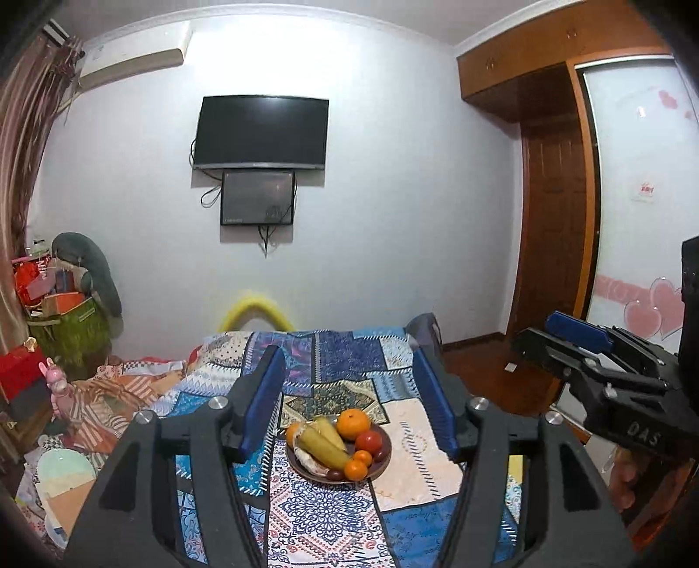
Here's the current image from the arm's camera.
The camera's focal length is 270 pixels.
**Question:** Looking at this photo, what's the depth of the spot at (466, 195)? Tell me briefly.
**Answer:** Somewhere near 1.793 m.

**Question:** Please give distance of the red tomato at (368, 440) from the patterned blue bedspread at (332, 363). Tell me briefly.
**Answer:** Looks like 0.354 m.

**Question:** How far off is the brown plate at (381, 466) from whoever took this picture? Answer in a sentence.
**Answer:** It's roughly 0.373 m from the lens.

